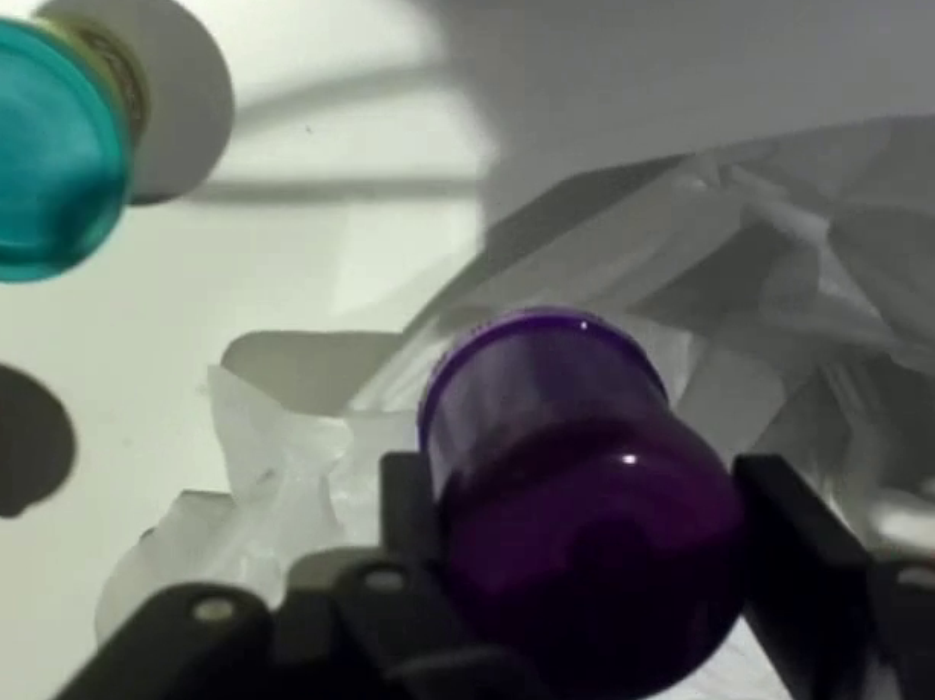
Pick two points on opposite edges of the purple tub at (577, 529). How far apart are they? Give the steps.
Physical size ≈ 6.4 cm
Opposite edges: (455, 349), (687, 674)
Apparent size = √((687 - 455)² + (674 - 349)²) = 399 px
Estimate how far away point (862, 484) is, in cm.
27.7
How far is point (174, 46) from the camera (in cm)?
25.6
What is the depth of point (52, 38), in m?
0.206
